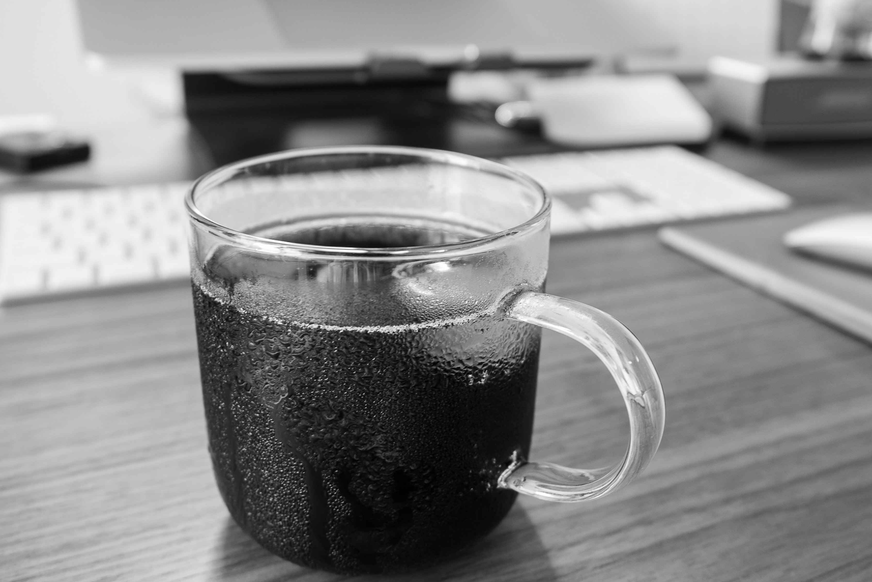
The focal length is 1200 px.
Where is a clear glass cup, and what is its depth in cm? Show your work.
Location: (385, 353)
Edge pixels: (234, 166), (508, 509)
Apparent size = sqrt((508 - 234)^2 + (509 - 166)^2) = 439 px
Real size ≈ 11.2 cm
Depth = focal length * real size / apparent size = 1200 * 11.2 / 439 = 30.6 cm
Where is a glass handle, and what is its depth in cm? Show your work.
Location: (626, 381)
Edge pixels: (593, 308), (595, 497)
Apparent size = sqrt((595 - 593)^2 + (497 - 308)^2) = 189 px
Real size ≈ 4.6 cm
Depth = focal length * real size / apparent size = 1200 * 4.6 / 189 = 29.2 cm
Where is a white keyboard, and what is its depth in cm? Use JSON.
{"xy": [159, 218], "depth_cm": 57.1}
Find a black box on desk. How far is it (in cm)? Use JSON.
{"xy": [816, 98], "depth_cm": 85.3}
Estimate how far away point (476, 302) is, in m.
0.299
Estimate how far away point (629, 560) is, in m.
0.341
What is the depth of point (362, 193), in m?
0.373
